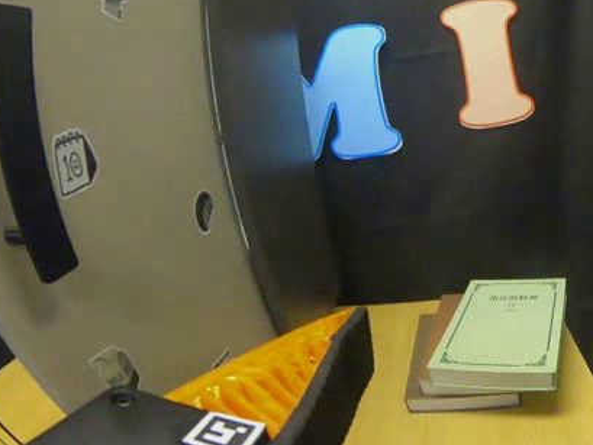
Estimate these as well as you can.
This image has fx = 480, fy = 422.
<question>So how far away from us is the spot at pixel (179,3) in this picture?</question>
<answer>I'd estimate 38.2 cm.</answer>
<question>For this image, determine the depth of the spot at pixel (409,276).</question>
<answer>Roughly 97.4 cm from the viewpoint.</answer>
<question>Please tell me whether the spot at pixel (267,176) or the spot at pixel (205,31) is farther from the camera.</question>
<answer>The spot at pixel (267,176), it's more distant.</answer>
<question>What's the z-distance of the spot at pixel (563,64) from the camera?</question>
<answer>It's roughly 72.4 cm from the lens.</answer>
